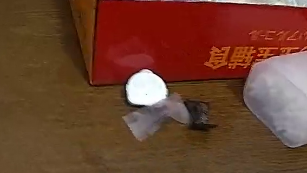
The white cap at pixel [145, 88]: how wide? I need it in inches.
Approximately 1.2 in.

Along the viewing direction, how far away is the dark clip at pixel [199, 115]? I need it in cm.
Approximately 27.6 cm.

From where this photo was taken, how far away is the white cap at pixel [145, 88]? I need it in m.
Approximately 0.283 m.

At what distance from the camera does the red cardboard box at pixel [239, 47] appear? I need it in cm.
Approximately 30.2 cm.

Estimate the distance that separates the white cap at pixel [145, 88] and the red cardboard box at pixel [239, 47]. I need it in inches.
Approximately 3.2 in.

